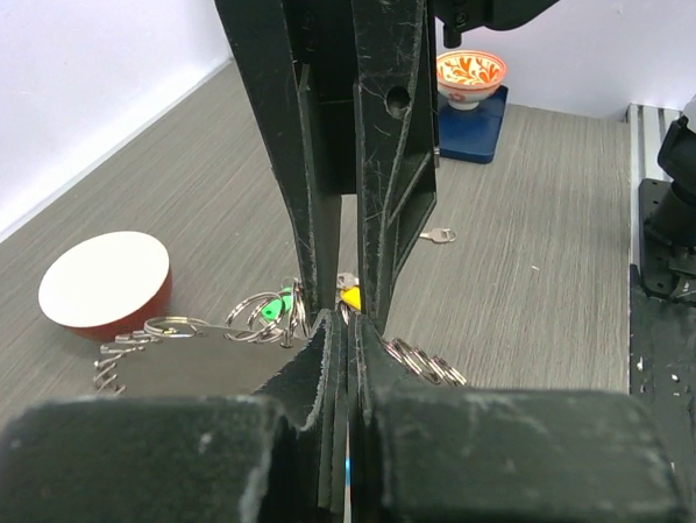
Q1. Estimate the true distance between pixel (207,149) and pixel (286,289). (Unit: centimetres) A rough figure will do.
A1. Close to 31 cm.

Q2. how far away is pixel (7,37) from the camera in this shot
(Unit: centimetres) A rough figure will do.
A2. The depth is 54 cm.

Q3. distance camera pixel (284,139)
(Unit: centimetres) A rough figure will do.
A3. Its depth is about 16 cm.

